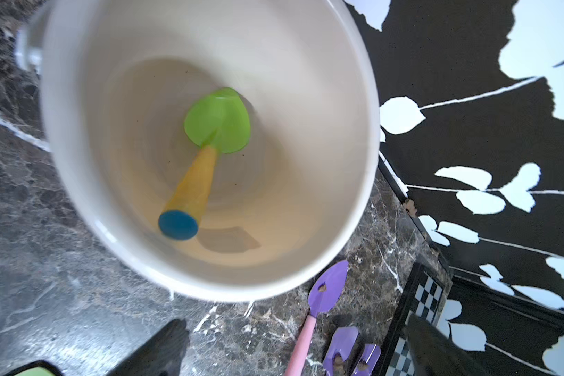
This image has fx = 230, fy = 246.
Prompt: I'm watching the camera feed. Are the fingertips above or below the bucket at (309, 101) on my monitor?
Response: Below.

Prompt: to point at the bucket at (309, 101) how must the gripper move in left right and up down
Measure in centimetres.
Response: Right 1.5 centimeters, up 6.2 centimeters.

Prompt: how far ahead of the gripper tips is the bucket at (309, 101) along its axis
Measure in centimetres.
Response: 17.7 centimeters.

